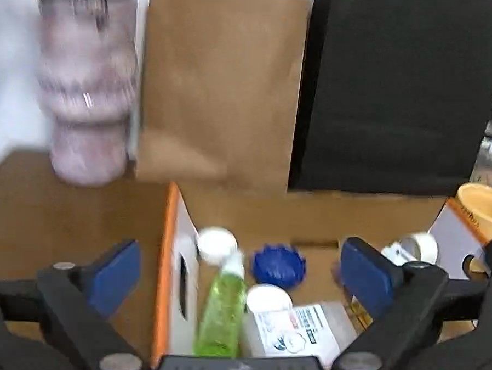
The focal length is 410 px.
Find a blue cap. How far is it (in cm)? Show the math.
Location: (279, 264)
Edges: (251, 259), (306, 272)
Span in pixels = sqrt((306 - 251)**2 + (272 - 259)**2) = 57 px
True span ~ 5.7 cm
Depth = focal length * true span / span in pixels = 410 * 5.7 / 57 = 41.0 cm
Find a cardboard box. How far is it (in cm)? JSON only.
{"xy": [175, 272], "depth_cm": 30.8}
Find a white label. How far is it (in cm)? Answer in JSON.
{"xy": [299, 327], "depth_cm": 29.1}
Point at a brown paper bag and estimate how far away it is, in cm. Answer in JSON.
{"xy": [217, 85], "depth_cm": 51.4}
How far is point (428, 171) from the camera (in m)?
0.518
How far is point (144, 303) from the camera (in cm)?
35.1
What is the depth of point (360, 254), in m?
0.130
